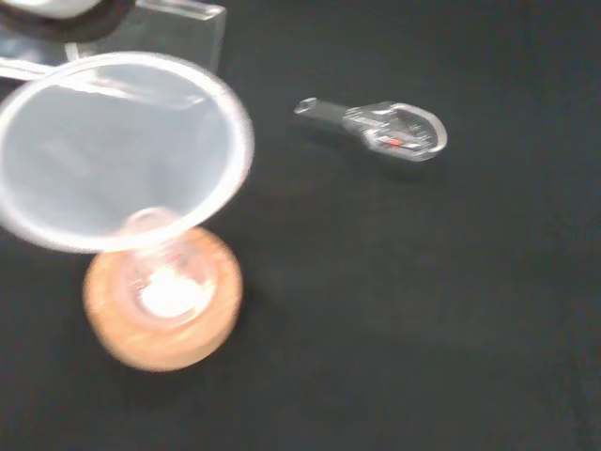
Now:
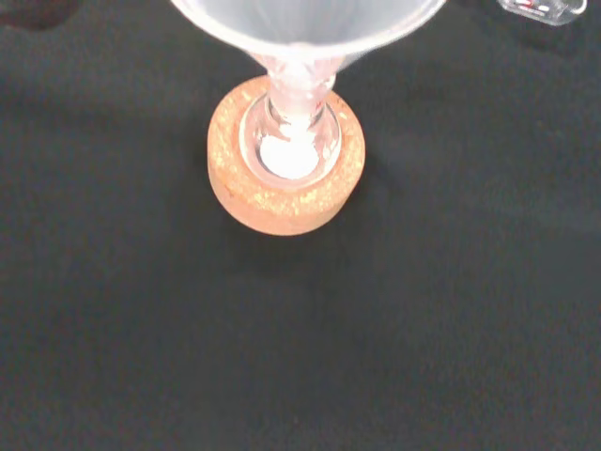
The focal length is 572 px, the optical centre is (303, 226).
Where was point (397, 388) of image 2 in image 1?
out of view
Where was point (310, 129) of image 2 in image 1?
[179, 274]
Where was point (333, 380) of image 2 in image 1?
out of view
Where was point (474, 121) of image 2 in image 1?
[349, 249]
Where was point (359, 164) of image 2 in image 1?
[236, 298]
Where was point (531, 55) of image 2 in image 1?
[399, 187]
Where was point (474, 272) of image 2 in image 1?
[352, 390]
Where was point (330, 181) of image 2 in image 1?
[207, 316]
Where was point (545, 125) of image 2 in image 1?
[413, 248]
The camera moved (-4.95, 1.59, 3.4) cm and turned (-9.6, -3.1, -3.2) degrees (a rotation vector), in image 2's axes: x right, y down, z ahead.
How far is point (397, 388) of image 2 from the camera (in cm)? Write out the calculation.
Match in image 1: out of view, so can't triangulate
Estimated depth: about 28.3 cm
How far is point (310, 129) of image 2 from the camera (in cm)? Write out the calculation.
Match in image 1: (179, 274)
Lens distortion: small
With the camera's turn undone = (179, 274) rotated by (9.6, 3.1, 3.2) degrees = (211, 172)
Disparity in x = 211 - 310 = -99 px
Pixels from centre = 211 - 303 = -92 px
Depth = (focal length * move right - pixels from centre * move ahead) / disparity = (572 * (-4.95) - (-92) * 3.4) / (-99) = (-2831.4 - (-312.8)) / (-99) = -2518.6 / (-99) = 25.4 cm
